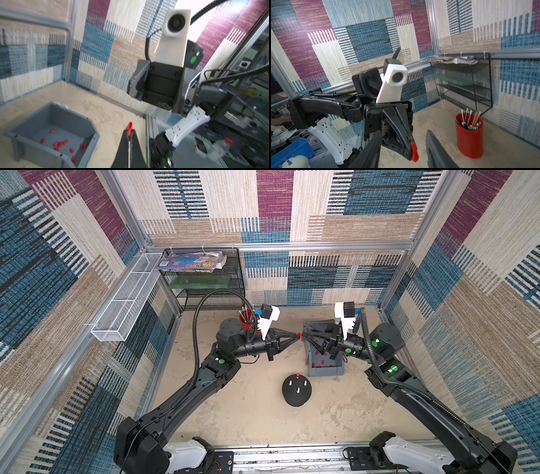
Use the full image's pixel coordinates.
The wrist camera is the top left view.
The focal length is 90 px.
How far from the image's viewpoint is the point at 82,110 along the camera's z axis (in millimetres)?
567

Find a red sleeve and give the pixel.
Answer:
(129,126)

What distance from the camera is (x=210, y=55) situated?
0.568 meters

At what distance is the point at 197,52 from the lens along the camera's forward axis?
212 mm

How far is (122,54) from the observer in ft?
2.103

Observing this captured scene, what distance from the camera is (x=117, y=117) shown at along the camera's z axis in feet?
2.043

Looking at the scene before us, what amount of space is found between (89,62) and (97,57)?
0.240ft

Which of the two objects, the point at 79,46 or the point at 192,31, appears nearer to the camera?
the point at 192,31

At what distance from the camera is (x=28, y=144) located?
0.263 m

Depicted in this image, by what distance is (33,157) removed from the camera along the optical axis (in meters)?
0.297

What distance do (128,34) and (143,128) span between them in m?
0.578

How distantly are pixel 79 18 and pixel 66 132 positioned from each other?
62.9cm

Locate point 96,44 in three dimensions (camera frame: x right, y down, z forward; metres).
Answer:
(-0.235, -0.239, 0.651)

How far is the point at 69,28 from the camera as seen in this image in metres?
0.621

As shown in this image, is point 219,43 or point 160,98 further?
point 219,43

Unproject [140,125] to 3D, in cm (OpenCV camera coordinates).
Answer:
(7.0, 27.8, 64.3)

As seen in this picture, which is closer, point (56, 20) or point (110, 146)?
point (110, 146)

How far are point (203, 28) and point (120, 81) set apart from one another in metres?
0.587
